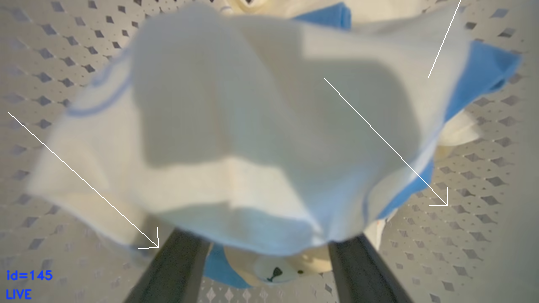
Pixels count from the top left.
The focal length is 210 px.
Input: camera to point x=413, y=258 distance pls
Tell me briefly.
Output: Roughly 25.8 cm from the viewpoint.
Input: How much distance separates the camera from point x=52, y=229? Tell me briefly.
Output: Approximately 18.1 cm.
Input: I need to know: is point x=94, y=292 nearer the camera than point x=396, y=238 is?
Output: Yes
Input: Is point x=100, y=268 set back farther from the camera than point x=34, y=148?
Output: Yes
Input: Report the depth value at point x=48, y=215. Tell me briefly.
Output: Around 17.8 cm.
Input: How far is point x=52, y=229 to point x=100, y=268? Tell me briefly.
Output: About 5.7 cm, straight-line.
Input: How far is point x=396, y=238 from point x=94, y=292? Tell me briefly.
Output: Straight line: 34.0 cm.
